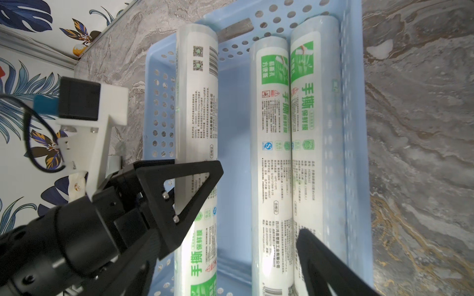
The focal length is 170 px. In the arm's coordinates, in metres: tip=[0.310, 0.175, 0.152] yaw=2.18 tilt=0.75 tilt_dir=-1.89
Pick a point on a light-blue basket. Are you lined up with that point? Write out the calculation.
Light-blue basket: at (270, 15)
Where the gripper would land if it went straight down: (274, 205)
Error right in the picture ~ 0.006 m, after correcting for the viewing angle (in raw pixels, the point is left of the landing spot)
Error up in the picture ~ 0.189 m
Picture right, in the arm's axes = (cos(yaw), sin(yaw)) = (cos(2.18), sin(2.18)) = (-0.572, 0.820)
Picture up, in the arm's axes = (-sin(yaw), cos(yaw)) = (-0.820, -0.572)
Move = error right * picture right + error up * picture up = 0.006 * (-0.572, 0.820) + 0.189 * (-0.820, -0.572) = (-0.158, -0.103) m
Target = tip + move = (0.310, 0.175) + (-0.158, -0.103) = (0.152, 0.072) m
Distance to move = sqrt((-0.158)**2 + (-0.103)**2) = 0.189 m
Lined up (within 0.02 m)? 0.189 >= 0.02, so no
